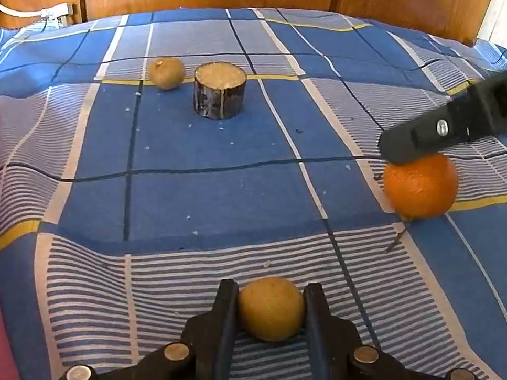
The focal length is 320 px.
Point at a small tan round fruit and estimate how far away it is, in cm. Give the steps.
Position in the image: (271, 310)
Opposite edges: (271, 276), (271, 343)
Size in pixels = 343 - 276 = 67 px
Physical size ~ 2.4 cm
Depth = focal length * physical size / size in pixels = 320 * 2.4 / 67 = 11.5 cm
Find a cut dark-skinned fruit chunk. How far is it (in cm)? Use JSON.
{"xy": [219, 90], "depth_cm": 18.8}
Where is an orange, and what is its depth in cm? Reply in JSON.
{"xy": [421, 186], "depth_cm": 14.5}
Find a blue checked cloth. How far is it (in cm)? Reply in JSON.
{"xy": [219, 188], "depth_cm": 16.2}
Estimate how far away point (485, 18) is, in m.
0.497
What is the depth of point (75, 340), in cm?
8.7
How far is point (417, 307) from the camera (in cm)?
12.8
